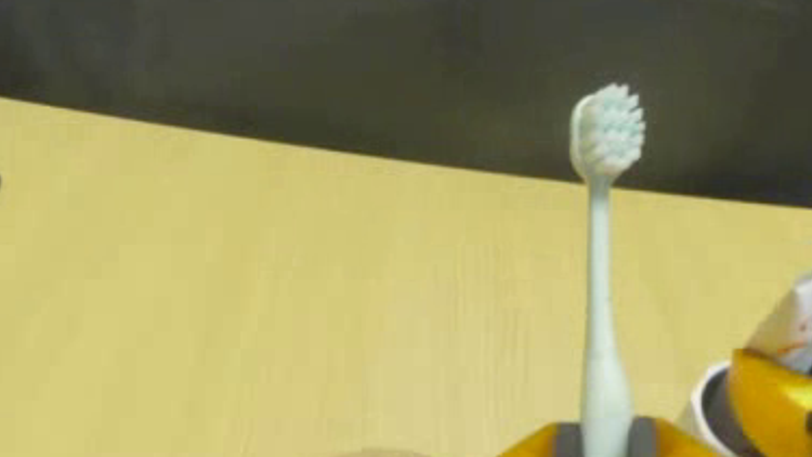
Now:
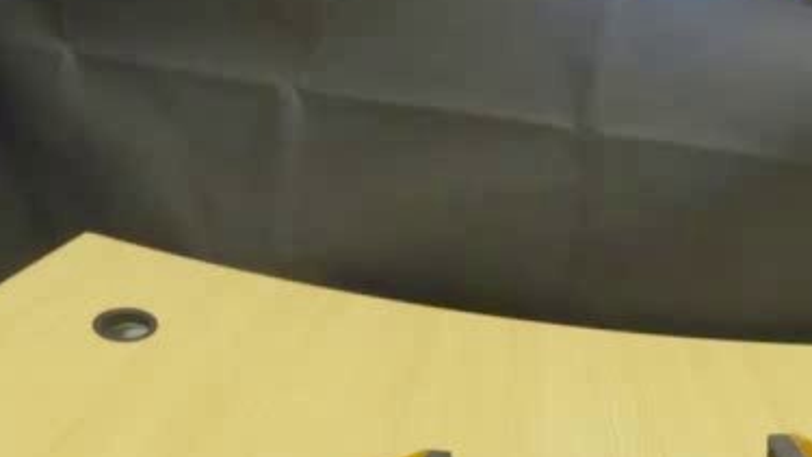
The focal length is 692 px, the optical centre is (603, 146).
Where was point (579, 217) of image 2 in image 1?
[450, 51]
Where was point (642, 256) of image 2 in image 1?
[518, 95]
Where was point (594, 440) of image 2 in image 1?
[438, 302]
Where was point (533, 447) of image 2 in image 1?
[371, 309]
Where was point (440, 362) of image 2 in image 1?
[284, 212]
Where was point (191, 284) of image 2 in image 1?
[39, 136]
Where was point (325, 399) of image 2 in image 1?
[158, 258]
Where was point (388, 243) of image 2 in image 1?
[249, 82]
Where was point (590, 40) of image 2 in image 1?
out of view
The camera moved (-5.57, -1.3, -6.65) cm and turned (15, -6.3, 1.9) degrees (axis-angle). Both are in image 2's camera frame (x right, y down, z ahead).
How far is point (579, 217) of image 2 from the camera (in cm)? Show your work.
Same point in image 1: (450, 51)
Lens distortion: too large to triangulate
Depth ~ 81.8 cm
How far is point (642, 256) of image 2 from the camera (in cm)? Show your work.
Same point in image 1: (518, 95)
Lens distortion: too large to triangulate
Depth ~ 83.2 cm
